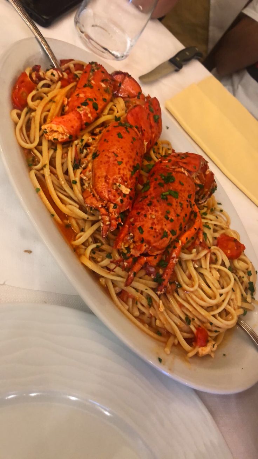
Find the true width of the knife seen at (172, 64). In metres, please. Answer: 0.021
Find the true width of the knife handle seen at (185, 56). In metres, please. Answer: 0.020
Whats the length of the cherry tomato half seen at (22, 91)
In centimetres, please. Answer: 3.8
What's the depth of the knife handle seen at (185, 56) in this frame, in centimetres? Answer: 56.6
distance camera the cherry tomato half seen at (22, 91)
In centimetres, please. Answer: 38.3
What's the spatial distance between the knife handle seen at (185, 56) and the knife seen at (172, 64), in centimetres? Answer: 3.2
